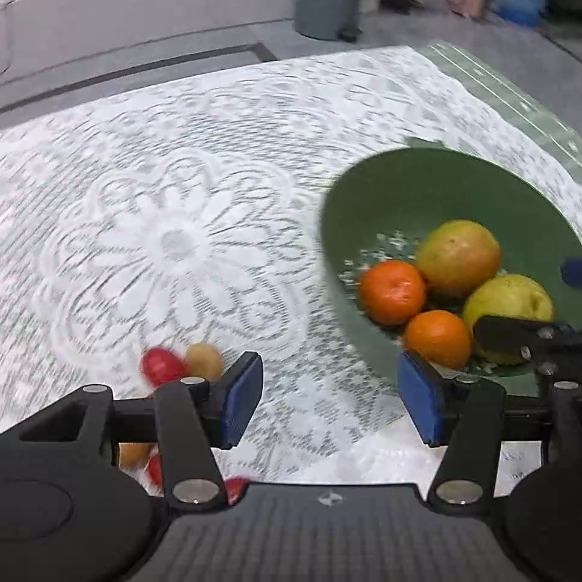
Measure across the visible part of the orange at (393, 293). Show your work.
True size ≈ 4.4 cm
Opposite edges: (374, 266), (410, 318)
Size in the image = √((410 − 374)² + (318 − 266)²) = 63 px
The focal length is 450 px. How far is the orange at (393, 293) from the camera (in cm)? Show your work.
Distance from the camera = focal length × true size ÷ size in the image = 450 × 4.4 ÷ 63 = 31.4 cm
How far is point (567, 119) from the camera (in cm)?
146.2
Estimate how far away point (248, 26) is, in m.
1.621
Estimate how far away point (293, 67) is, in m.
0.575
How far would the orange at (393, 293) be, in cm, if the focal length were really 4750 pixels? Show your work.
Distance from the camera = focal length × true size ÷ size in the image = 4750 × 4.4 ÷ 63 = 331.7 cm
